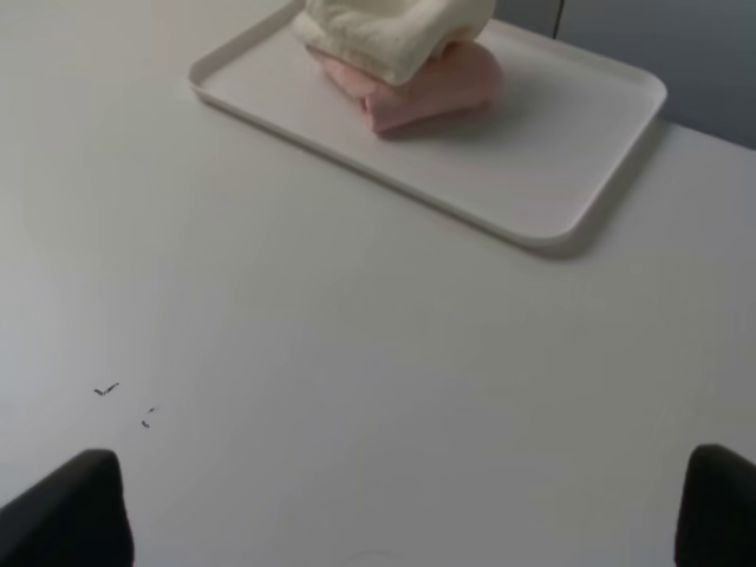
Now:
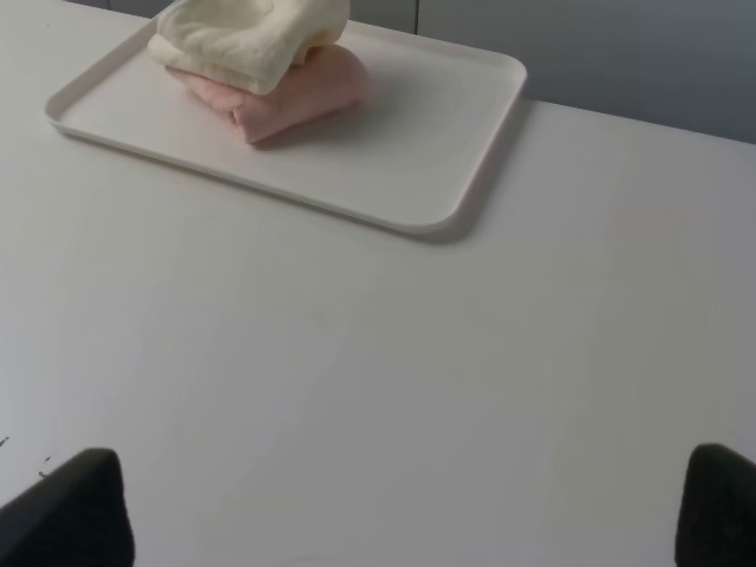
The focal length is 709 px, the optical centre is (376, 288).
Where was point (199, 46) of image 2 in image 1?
[343, 29]
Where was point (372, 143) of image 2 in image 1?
[498, 146]
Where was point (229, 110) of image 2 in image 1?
[361, 97]
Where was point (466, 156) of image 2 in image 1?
[593, 171]
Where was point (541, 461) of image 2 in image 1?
[633, 499]
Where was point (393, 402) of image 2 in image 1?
[486, 411]
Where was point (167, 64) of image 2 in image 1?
[308, 43]
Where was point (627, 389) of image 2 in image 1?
[735, 440]
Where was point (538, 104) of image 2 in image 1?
[674, 127]
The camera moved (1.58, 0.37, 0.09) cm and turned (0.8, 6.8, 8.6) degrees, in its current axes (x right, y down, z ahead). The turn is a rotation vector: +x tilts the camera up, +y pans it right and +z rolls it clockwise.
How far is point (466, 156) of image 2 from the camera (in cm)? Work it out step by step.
Same point in image 1: (593, 171)
Lens distortion: small
With the camera's turn undone = (593, 171) rotated by (-0.8, -6.8, -8.6) degrees = (485, 160)
Disparity in x = 485 − 466 = 19 px
Pixels from centre = 485 − 376 = 109 px
Depth = (focal length × move right − pixels from centre × move ahead) ÷ disparity = (709 × 1.58 − 109 × 0.09) ÷ 19 = (1120.22 − 9.81) ÷ 19 = 1110.41 ÷ 19 = 58.4 cm
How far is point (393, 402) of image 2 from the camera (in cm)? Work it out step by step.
Same point in image 1: (486, 411)
Lens distortion: small
With the camera's turn undone = (486, 411) rotated by (-0.8, -6.8, -8.6) degrees = (419, 408)
Disparity in x = 419 − 393 = 26 px
Pixels from centre = 419 − 376 = 43 px
Depth = (focal length × move right − pixels from centre × move ahead) ÷ disparity = (709 × 1.58 − 43 × 0.09) ÷ 26 = (1120.22 − 3.87) ÷ 26 = 1116.35 ÷ 26 = 42.9 cm
